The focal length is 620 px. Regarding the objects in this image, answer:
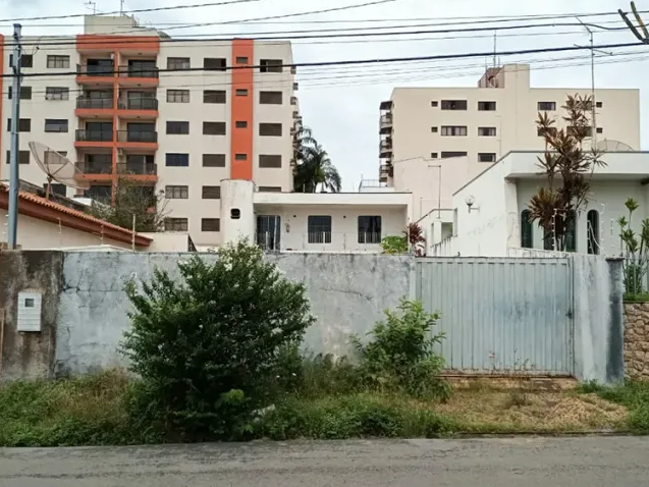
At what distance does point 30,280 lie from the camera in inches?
393

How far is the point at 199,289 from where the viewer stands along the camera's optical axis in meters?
7.88

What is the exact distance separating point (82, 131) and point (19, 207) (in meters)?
43.7

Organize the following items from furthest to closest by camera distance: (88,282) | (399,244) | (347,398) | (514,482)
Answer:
(399,244), (88,282), (347,398), (514,482)

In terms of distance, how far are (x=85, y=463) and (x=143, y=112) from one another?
49436mm

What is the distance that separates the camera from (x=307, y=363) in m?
9.62

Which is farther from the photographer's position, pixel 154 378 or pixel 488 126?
pixel 488 126

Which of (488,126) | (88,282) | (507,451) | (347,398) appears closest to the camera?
(507,451)

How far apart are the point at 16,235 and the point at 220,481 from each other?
8.01m

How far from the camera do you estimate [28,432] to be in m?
7.53

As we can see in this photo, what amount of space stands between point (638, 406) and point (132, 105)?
1987 inches

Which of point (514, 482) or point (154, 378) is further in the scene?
point (154, 378)

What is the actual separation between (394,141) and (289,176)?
41.6 feet

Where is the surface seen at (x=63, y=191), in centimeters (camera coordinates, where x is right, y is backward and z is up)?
(-2078, -4997, 416)

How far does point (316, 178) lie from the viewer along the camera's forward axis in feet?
166

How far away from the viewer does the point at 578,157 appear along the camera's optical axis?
51.6ft

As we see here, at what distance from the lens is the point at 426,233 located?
33223 millimetres

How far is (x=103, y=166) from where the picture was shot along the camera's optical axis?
52.1 m

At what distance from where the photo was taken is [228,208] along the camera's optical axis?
38020mm

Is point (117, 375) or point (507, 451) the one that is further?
point (117, 375)

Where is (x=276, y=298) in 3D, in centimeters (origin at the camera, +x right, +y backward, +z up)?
(-62, -808, -71)

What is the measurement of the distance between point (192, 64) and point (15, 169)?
1790 inches

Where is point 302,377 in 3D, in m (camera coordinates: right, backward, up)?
(-0.33, -9.21, -2.00)
